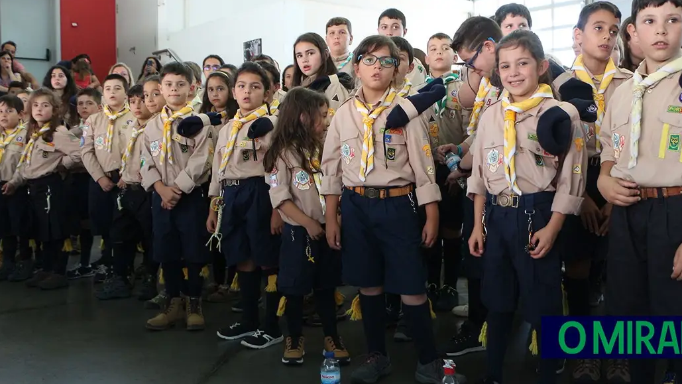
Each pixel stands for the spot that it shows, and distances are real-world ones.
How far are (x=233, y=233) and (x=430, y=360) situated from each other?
4.08ft

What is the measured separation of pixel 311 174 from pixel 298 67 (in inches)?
43.4

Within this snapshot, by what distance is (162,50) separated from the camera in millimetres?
10123

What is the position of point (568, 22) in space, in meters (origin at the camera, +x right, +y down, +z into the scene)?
(4.54, -3.36, 12.78)

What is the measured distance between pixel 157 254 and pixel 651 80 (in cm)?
269

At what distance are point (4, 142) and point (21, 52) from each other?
616cm

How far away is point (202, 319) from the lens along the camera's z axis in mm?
3647

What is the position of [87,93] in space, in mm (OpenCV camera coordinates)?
(-1998, -774, 5223)

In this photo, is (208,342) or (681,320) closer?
(681,320)

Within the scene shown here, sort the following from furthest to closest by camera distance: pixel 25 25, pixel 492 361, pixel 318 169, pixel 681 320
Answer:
1. pixel 25 25
2. pixel 318 169
3. pixel 492 361
4. pixel 681 320

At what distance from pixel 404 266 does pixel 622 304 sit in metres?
0.84

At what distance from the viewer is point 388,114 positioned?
2.66 metres

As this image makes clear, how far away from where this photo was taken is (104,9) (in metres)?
11.1

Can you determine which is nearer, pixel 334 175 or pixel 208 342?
pixel 334 175

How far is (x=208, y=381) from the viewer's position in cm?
283

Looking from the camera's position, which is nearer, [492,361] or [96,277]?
[492,361]

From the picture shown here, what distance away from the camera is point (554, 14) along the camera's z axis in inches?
511

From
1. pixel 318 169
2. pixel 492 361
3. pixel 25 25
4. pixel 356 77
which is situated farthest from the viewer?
pixel 25 25

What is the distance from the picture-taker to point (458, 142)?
11.5 feet

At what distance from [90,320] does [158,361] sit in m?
1.00

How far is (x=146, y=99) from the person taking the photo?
13.2 ft

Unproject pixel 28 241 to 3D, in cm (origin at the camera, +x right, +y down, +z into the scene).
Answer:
(-244, 38, 520)

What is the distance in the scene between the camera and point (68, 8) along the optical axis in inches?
422
